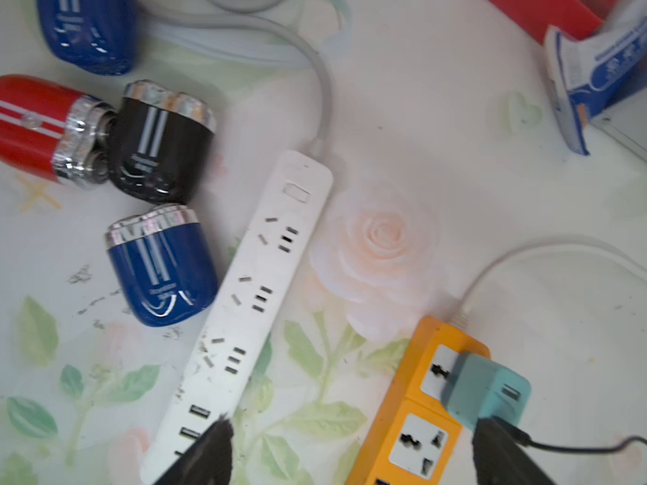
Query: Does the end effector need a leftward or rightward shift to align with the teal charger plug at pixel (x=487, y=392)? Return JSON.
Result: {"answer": "right"}
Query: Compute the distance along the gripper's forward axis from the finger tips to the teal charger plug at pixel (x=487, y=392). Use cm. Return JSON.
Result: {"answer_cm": 6.5}
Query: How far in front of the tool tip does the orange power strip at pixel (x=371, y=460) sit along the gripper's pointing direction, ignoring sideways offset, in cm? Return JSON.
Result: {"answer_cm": 7.5}
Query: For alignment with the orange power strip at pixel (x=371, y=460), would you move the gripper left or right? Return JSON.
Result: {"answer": "right"}
